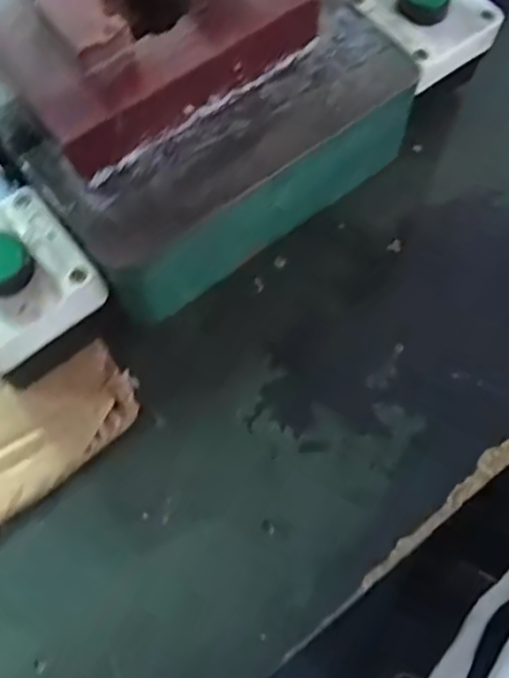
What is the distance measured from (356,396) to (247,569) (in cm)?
10.0

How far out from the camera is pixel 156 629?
309mm

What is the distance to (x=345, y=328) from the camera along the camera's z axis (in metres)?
0.367

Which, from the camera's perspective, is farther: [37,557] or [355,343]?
[355,343]

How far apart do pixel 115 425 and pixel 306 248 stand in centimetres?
14.1

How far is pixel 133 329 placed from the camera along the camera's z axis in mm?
356

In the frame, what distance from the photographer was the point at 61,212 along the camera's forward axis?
31.8cm

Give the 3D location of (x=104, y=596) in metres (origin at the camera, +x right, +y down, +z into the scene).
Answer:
(-0.069, 0.118, 0.313)

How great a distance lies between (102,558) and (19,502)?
0.048m

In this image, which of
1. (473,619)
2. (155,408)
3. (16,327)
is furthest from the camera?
(473,619)

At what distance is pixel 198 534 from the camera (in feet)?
1.064

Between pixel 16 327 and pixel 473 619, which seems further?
pixel 473 619

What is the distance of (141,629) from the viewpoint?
1.014 ft

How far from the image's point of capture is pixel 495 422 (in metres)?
0.357

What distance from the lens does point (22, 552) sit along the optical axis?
317 mm

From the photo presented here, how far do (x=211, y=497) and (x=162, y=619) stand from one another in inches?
2.29

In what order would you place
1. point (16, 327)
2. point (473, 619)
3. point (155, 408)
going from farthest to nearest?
point (473, 619) → point (155, 408) → point (16, 327)

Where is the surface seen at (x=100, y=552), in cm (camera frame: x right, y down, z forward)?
(-7.2, 10.0, 31.9)

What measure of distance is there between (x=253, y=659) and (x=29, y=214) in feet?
0.751

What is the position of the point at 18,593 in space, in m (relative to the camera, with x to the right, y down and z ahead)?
(-0.108, 0.116, 0.311)

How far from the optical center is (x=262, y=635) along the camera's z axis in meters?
0.306

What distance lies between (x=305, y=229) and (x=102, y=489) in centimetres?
17.7
